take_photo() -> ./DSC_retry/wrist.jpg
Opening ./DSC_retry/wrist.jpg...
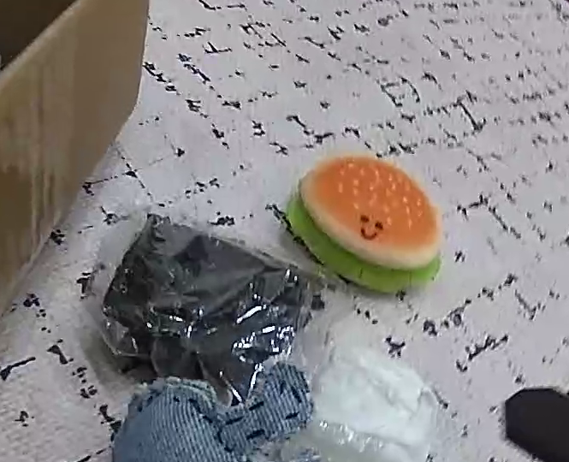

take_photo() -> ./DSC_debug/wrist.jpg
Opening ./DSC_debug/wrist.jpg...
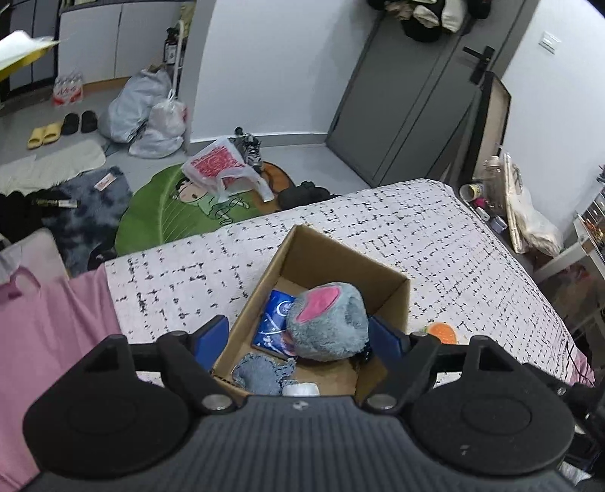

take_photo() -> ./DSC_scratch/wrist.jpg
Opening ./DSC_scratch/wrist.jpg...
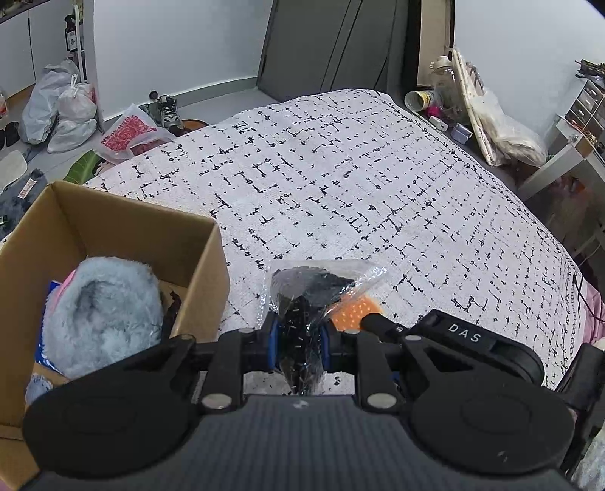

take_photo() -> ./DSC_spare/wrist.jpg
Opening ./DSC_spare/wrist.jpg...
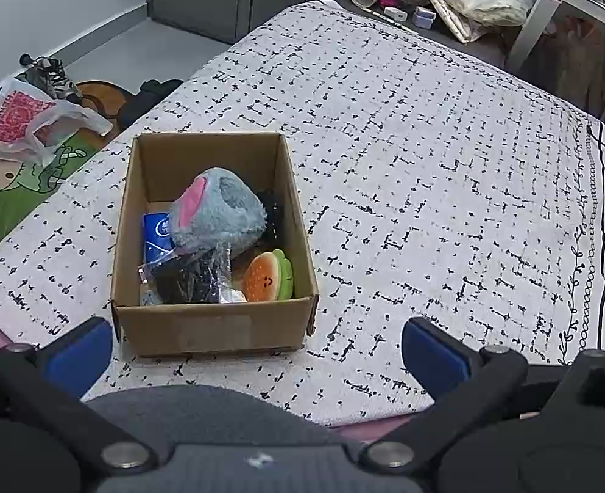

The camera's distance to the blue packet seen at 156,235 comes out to 410 mm.
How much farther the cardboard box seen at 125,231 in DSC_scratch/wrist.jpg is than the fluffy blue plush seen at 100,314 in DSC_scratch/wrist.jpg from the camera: 38 mm.
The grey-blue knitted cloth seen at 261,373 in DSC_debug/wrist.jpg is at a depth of 254 mm.
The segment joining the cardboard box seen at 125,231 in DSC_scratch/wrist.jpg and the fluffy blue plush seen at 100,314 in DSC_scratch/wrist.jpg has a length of 63 mm.
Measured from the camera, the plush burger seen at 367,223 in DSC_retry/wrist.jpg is 225 mm away.
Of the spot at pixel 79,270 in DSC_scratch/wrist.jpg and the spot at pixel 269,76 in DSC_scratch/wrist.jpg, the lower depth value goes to the spot at pixel 79,270 in DSC_scratch/wrist.jpg.
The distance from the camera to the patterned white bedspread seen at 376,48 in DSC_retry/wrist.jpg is 358 mm.
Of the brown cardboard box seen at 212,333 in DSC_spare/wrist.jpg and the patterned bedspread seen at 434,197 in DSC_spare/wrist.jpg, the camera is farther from the patterned bedspread.
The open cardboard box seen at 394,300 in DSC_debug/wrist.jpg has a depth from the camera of 312 mm.
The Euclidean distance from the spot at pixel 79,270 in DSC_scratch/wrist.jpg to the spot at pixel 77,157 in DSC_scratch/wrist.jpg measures 1098 mm.
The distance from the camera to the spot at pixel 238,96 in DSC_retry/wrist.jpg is 292 mm.
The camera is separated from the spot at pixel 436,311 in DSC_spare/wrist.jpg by 427 mm.
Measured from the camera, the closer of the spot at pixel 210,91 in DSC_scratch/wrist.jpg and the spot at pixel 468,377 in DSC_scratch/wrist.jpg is the spot at pixel 468,377 in DSC_scratch/wrist.jpg.
